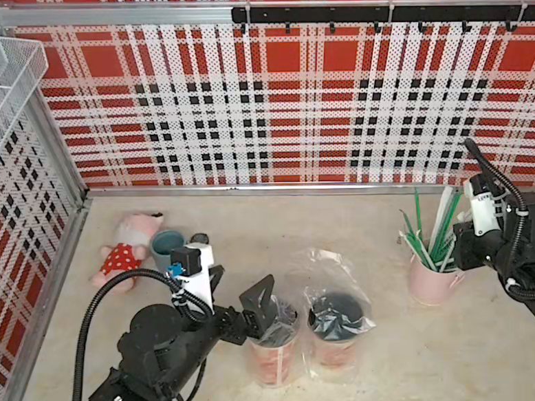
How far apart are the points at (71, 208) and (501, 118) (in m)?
1.05
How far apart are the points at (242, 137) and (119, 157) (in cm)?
29.9
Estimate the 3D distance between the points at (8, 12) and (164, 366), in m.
0.73
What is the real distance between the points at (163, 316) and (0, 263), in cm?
58.0
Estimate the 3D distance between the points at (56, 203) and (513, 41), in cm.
105.5
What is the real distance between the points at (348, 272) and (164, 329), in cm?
32.9
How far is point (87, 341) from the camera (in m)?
0.62
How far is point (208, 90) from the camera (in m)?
1.07
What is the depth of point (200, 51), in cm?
99.6
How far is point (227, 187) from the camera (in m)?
1.28
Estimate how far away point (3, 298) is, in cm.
96.8
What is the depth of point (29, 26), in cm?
95.0
